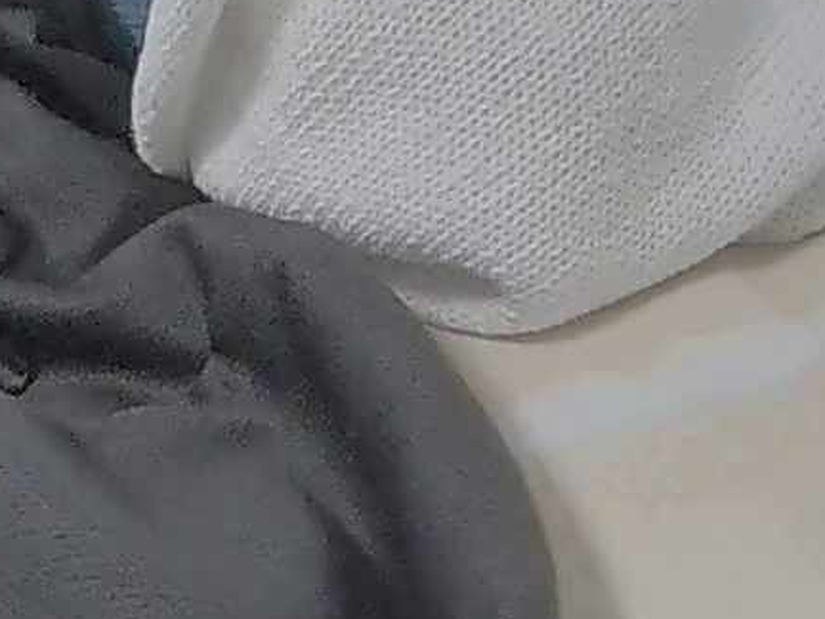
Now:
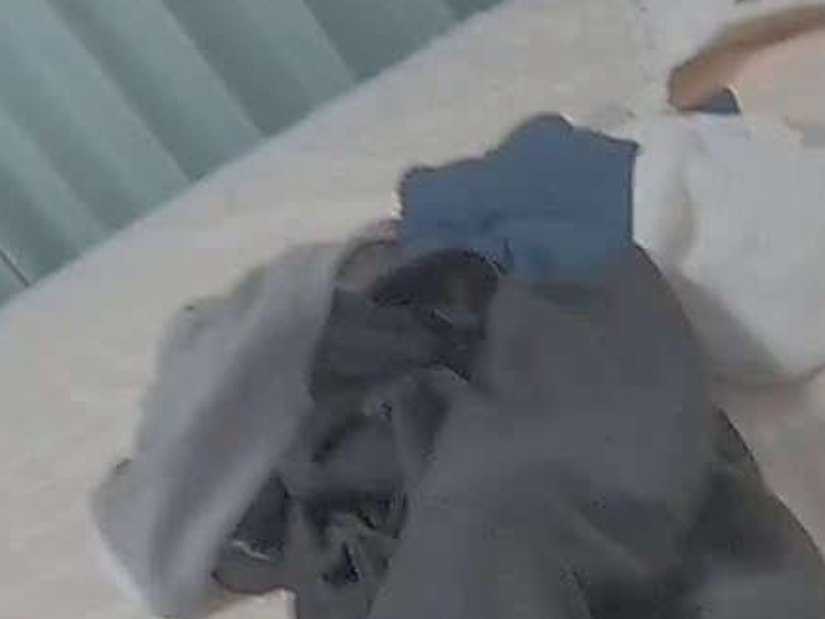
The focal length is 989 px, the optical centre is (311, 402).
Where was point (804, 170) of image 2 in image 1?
out of view
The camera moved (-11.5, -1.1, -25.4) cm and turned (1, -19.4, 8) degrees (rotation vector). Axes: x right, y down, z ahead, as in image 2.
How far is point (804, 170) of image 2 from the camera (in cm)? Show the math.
In image 1: out of view, so can't triangulate
Depth ≈ 40.3 cm
